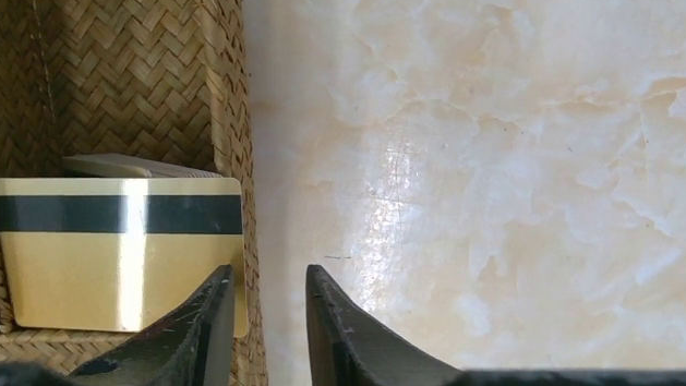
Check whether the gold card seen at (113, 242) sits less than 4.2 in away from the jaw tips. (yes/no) yes
